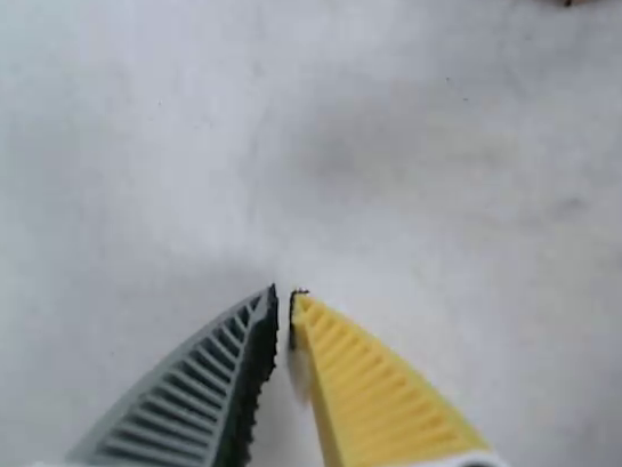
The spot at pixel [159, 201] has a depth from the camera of 16 centimetres.
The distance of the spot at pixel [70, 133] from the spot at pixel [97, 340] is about 7 centimetres.
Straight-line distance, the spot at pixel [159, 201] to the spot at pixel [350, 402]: 9 centimetres.
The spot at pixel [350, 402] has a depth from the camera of 10 centimetres.
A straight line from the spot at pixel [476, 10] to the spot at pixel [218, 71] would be 8 centimetres long.
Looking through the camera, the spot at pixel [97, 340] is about 15 centimetres away.
